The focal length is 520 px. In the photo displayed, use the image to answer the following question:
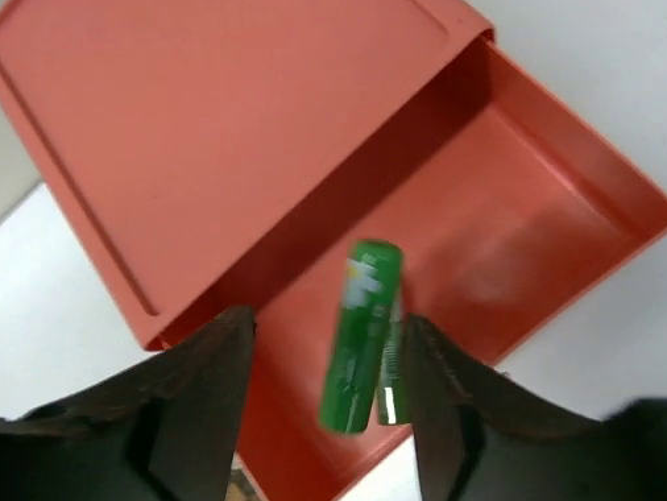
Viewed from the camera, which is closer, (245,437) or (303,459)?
(245,437)

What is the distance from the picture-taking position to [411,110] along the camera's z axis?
25.8 centimetres

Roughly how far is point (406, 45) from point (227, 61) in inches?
3.06

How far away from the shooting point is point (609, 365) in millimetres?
346

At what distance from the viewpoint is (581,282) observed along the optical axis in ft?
0.738

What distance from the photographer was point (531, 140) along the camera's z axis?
238mm

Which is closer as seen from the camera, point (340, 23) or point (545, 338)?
point (340, 23)

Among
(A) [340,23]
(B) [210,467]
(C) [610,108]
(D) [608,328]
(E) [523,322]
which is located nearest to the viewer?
(B) [210,467]

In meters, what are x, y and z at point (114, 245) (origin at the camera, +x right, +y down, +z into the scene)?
(-0.097, -0.002, 0.230)

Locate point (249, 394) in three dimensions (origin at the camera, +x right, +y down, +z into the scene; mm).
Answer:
(-39, 68, 243)

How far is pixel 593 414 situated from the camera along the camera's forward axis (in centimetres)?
34.4

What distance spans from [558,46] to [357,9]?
0.839ft

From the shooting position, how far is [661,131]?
359mm

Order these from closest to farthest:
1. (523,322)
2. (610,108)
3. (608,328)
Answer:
(523,322) → (608,328) → (610,108)

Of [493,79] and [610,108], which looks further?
[610,108]

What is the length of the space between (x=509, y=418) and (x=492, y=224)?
0.594 ft

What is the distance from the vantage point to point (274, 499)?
204mm

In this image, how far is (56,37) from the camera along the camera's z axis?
0.262 metres

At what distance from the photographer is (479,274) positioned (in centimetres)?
24.2

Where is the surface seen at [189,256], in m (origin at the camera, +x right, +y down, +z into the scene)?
(-0.059, 0.003, 0.214)

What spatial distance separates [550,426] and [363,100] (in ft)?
0.505

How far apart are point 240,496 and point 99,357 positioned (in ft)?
0.635

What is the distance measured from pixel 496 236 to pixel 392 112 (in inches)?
3.38
